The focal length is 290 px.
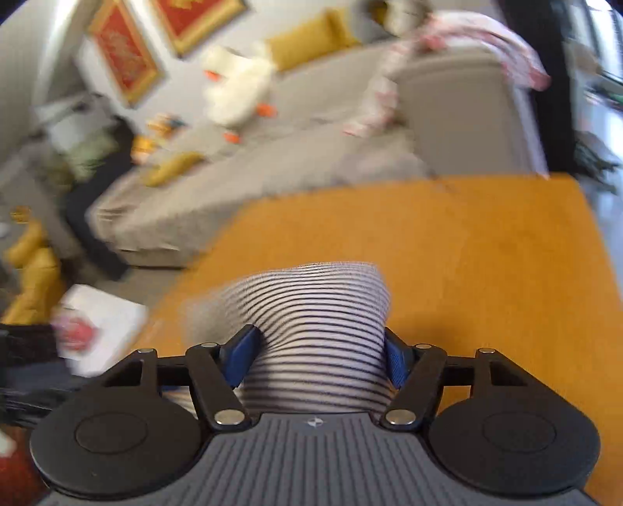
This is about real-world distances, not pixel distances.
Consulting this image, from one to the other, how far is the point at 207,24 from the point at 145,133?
130.0cm

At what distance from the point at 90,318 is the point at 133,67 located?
2.13 meters

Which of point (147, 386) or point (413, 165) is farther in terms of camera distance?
point (413, 165)

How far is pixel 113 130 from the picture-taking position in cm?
220.6

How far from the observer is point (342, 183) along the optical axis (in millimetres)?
725

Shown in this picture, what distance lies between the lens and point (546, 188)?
9.82 inches

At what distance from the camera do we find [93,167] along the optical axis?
79.33 inches

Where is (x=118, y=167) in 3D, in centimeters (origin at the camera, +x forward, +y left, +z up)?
(207.8, 176.2, 86.1)

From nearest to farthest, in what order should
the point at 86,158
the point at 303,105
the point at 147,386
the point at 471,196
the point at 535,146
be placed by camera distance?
the point at 147,386 → the point at 471,196 → the point at 535,146 → the point at 303,105 → the point at 86,158

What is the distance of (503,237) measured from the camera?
23.3cm

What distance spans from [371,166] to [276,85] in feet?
3.06

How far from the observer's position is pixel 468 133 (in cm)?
51.4

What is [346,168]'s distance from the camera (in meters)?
0.70

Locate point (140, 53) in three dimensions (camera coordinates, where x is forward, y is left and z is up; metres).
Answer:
(1.522, 1.377, 1.653)

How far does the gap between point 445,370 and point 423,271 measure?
0.593 feet

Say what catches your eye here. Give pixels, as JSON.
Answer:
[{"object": "striped garment", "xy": [311, 311]}]

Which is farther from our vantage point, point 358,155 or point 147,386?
point 358,155

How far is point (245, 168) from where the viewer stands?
109.4 centimetres
